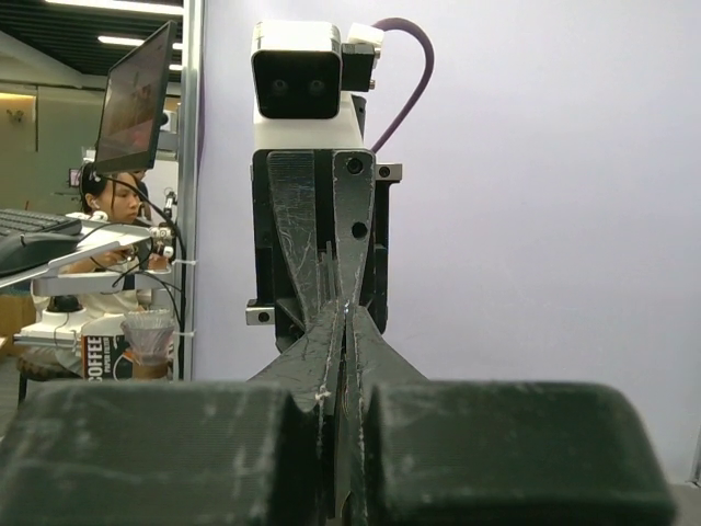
Guess how far the spot at x=267, y=116 is from the lens. approx. 22.7 centimetres
Guess how far the spot at x=413, y=54 is from the lens. approx. 72.7 centimetres
Guess how far the spot at x=257, y=65 is from the lens. approx. 20.1 centimetres
Guess how far the spot at x=484, y=127 is from the lens. approx. 74.6 centimetres
Guess how far the spot at x=300, y=238 is from the lens. approx. 19.6 centimetres
Guess how far the spot at x=210, y=290 is from the lens. approx. 78.3 centimetres
What's the depth of the spot at x=283, y=240 in this frame? approx. 19.6 centimetres
